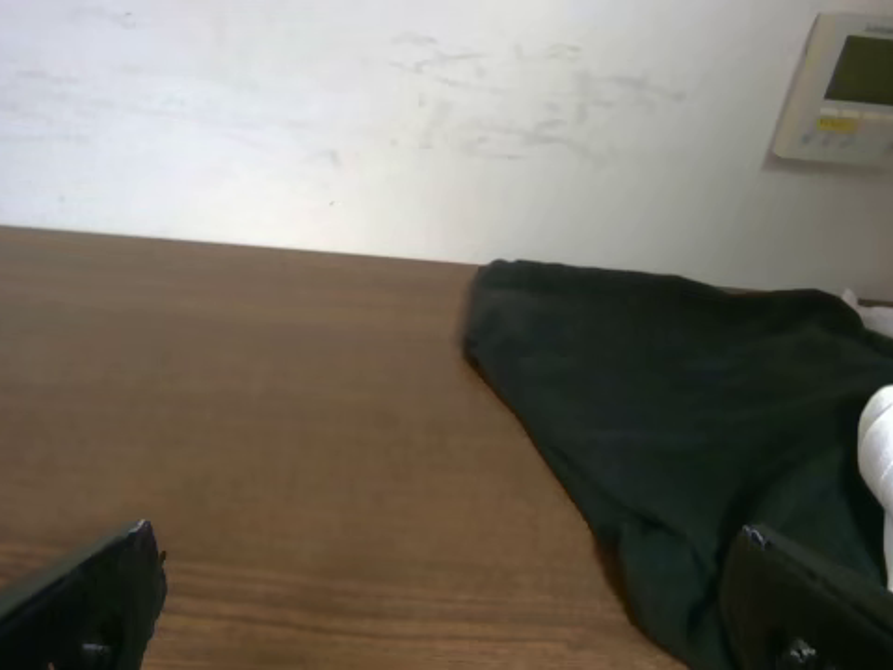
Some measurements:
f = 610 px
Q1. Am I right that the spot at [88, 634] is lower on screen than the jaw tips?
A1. yes

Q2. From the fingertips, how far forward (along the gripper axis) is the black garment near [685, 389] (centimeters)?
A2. approximately 30.7 cm

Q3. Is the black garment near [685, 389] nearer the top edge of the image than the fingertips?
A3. yes

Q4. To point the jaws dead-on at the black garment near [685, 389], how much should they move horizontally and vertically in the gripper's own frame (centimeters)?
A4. right by 17.2 cm and down by 14.6 cm

